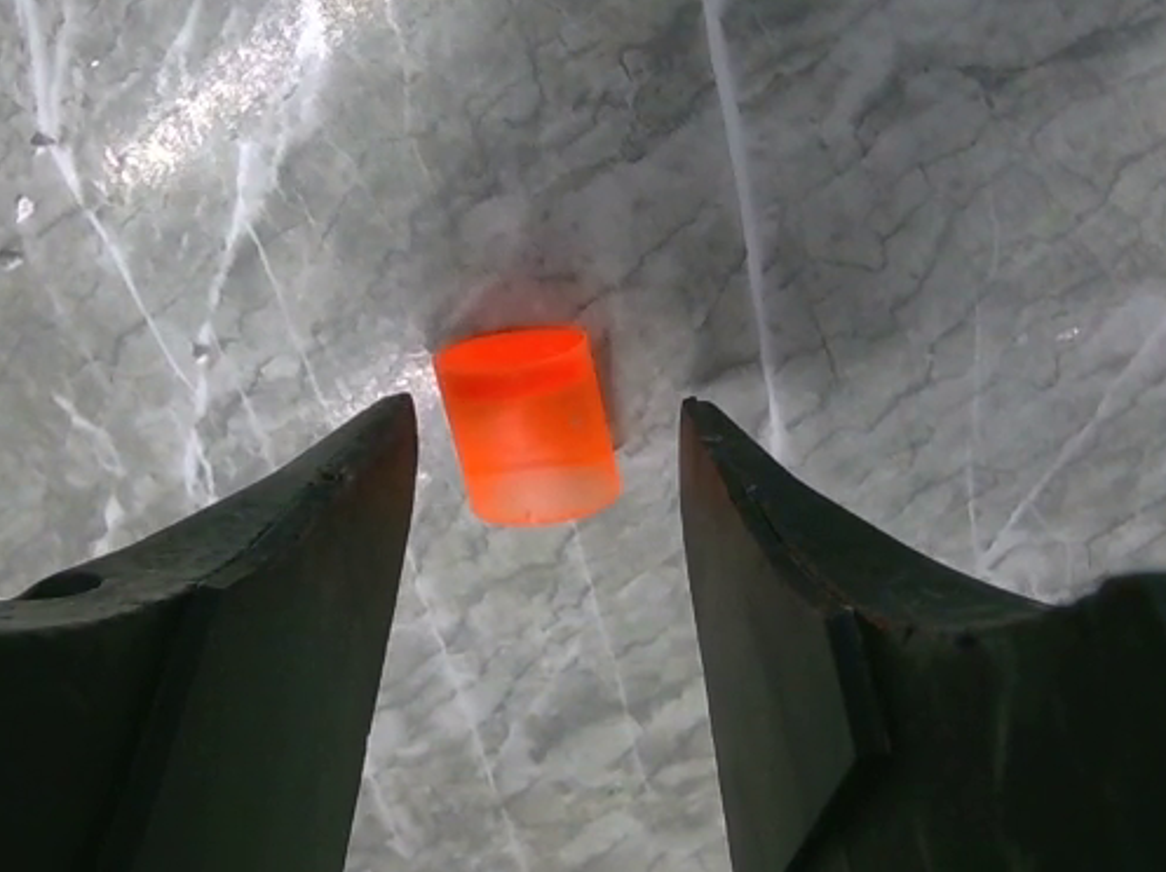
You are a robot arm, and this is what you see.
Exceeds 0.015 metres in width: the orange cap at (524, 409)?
Yep

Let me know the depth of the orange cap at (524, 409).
~14.8 centimetres

